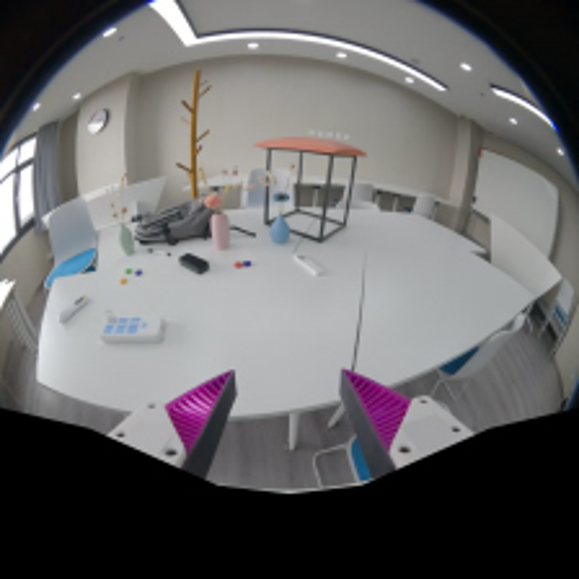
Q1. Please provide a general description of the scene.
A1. The photo shows a bright meeting room with a large white table in the foreground, on which vases, a grey bag and various small items are placed. Chairs and further tables stand around the room, and a tall wooden coat stand is near the back wall. Two gripper fingers with magenta inner surfaces are visible at the bottom.

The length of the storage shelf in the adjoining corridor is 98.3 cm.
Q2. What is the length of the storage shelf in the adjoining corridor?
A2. 98.3 cm

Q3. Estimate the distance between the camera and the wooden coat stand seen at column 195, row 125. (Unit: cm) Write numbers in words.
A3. One hundred twelve centimetres

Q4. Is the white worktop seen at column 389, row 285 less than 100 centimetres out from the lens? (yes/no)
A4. Yes

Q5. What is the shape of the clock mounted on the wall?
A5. The wall clock is round.

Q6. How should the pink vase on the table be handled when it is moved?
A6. Grip it gently and keep it upright.

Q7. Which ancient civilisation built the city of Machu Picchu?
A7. The Inca civilisation

